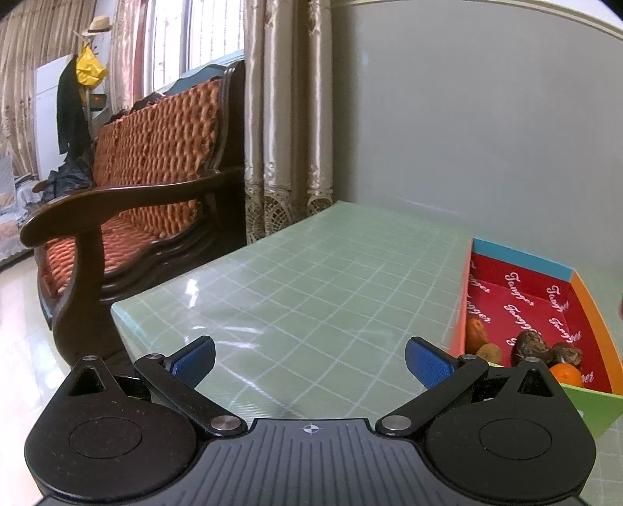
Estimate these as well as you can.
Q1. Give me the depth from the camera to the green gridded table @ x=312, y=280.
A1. about 344 mm

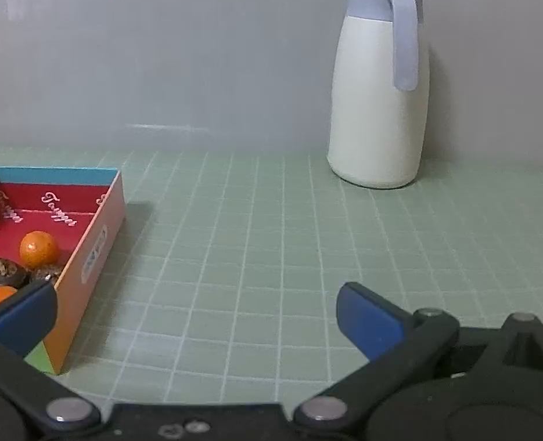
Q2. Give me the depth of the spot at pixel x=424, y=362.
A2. about 76 mm

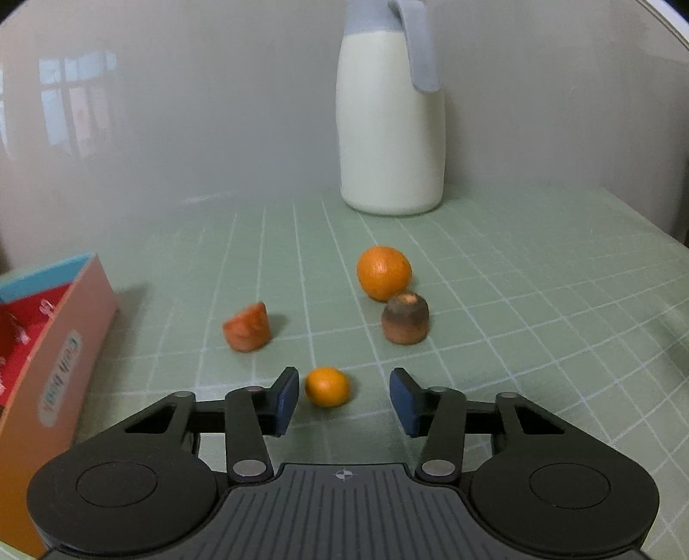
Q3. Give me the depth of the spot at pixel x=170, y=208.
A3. about 413 mm

